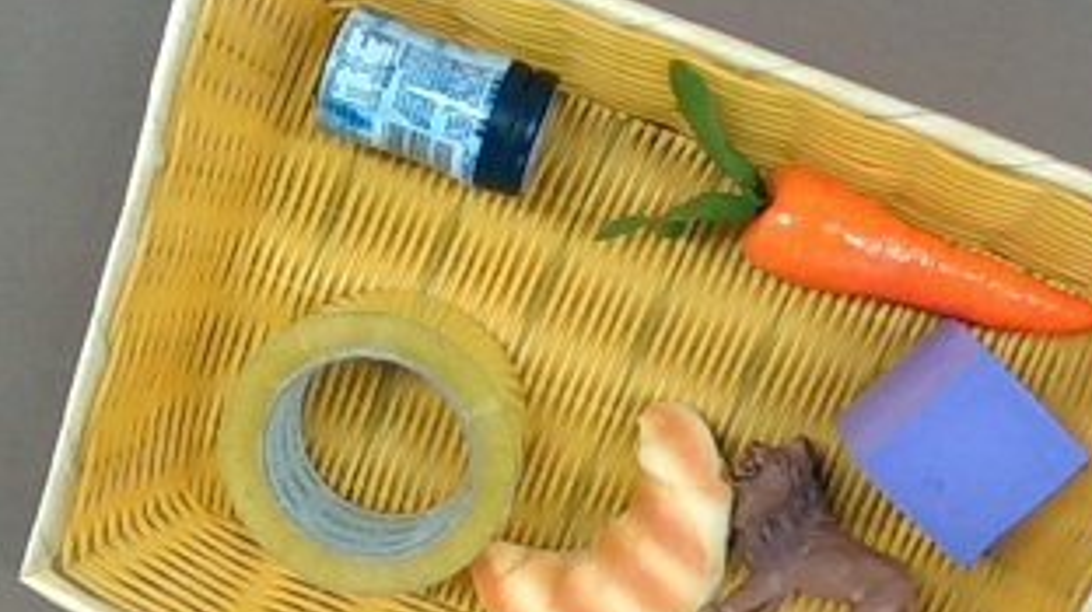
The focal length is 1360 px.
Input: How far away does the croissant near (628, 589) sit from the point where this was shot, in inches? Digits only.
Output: 20.9
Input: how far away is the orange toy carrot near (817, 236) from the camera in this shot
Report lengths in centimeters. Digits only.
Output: 49.4
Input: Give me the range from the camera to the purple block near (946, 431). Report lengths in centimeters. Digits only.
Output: 48.2
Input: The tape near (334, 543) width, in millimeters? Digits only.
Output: 113
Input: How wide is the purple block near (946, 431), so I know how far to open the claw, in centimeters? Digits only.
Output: 7.5
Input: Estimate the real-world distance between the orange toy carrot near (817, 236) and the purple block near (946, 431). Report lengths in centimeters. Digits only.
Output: 8.5
